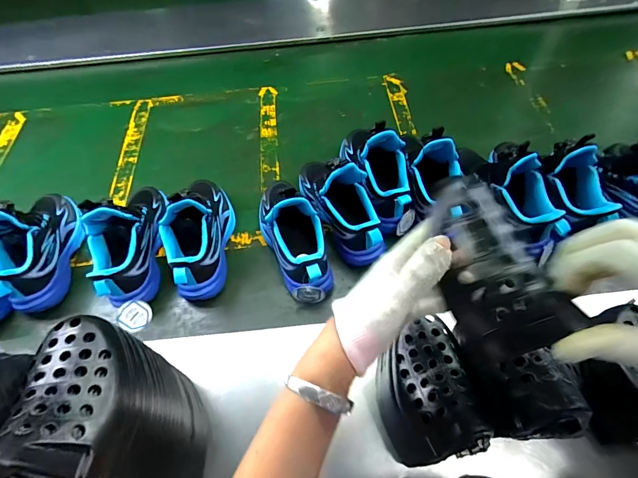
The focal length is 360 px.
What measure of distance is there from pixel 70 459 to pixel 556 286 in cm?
37.7

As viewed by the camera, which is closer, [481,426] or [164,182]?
[481,426]

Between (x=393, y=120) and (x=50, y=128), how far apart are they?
0.82 meters

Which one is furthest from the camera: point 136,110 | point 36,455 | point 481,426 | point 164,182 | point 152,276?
point 136,110

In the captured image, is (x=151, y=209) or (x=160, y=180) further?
(x=160, y=180)

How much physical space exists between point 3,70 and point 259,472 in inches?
52.33

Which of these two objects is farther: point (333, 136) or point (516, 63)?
point (516, 63)

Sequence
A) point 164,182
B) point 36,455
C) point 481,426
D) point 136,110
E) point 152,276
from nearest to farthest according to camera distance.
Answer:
point 36,455, point 481,426, point 152,276, point 164,182, point 136,110

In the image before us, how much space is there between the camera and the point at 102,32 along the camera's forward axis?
1.21 metres

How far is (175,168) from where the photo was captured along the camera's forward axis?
2.561 feet

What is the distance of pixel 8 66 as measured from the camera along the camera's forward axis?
1029mm

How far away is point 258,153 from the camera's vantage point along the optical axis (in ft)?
2.57

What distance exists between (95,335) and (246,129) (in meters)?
0.60

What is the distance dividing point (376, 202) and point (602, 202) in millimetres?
362

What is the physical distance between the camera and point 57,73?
1.01 meters

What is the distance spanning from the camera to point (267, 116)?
0.85 meters

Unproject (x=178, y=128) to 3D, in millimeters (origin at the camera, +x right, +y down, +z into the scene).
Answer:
(-328, -258, 842)

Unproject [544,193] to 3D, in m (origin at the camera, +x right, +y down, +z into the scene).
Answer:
(0.368, -0.074, 0.588)

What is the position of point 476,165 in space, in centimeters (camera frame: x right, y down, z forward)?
(29.2, -13.6, 66.8)

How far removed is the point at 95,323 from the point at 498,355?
14.17 inches

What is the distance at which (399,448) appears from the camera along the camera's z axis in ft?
1.45

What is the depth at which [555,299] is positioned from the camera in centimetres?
23.6

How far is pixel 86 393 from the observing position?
308 millimetres
